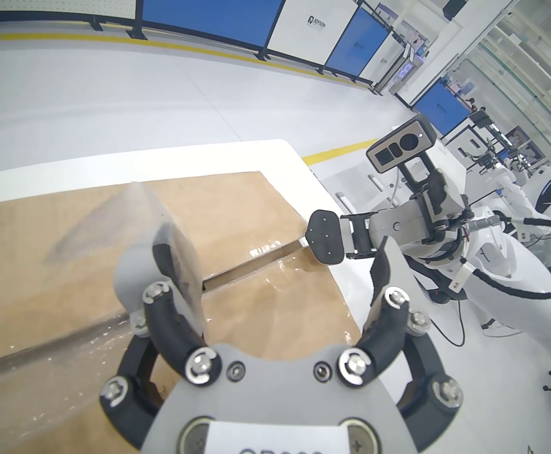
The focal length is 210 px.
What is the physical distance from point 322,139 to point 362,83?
312.6cm

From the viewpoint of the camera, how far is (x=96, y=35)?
1.370m

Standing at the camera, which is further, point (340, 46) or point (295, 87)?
point (340, 46)

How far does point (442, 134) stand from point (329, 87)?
3.152 m

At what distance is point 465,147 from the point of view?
197.8cm

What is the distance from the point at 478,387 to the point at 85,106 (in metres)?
3.163

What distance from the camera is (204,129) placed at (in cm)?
140.8

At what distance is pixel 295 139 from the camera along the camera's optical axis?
1.884m

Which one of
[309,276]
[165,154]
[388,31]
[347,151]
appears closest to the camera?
[309,276]

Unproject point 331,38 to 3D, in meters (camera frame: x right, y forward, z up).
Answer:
(0.734, 2.780, 2.703)

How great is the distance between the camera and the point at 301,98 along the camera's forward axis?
2395 millimetres

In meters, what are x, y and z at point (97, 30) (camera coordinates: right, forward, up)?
(-1.406, 1.400, 1.523)

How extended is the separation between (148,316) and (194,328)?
0.019 meters

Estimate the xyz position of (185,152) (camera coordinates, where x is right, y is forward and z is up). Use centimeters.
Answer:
(-20.7, 44.3, 16.4)

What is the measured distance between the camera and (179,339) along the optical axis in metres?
0.066

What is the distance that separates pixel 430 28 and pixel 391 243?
20.840ft

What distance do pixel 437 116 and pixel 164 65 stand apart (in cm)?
537.3

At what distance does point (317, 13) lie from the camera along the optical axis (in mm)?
2348

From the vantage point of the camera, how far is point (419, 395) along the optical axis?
0.060 metres

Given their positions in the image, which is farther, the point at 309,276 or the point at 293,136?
the point at 293,136

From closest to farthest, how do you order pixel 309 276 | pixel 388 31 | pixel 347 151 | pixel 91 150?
pixel 309 276 < pixel 91 150 < pixel 347 151 < pixel 388 31

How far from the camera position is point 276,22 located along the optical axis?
7.211ft

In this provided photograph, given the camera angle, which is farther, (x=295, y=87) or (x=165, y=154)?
(x=295, y=87)
